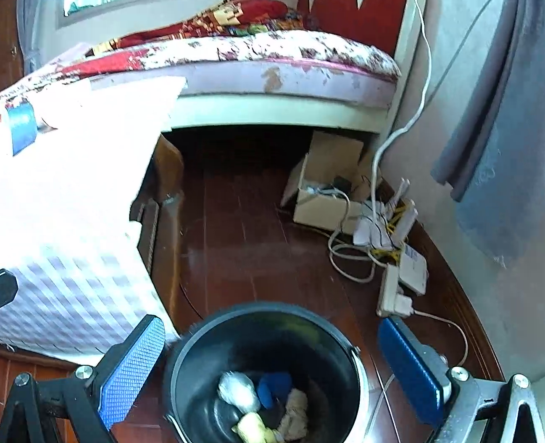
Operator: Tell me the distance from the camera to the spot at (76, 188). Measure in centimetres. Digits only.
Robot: 17.3
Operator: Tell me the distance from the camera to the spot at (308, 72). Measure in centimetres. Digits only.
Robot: 66.2
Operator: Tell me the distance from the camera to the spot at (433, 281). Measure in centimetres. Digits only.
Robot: 67.7
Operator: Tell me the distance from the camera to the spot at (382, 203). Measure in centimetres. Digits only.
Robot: 88.5
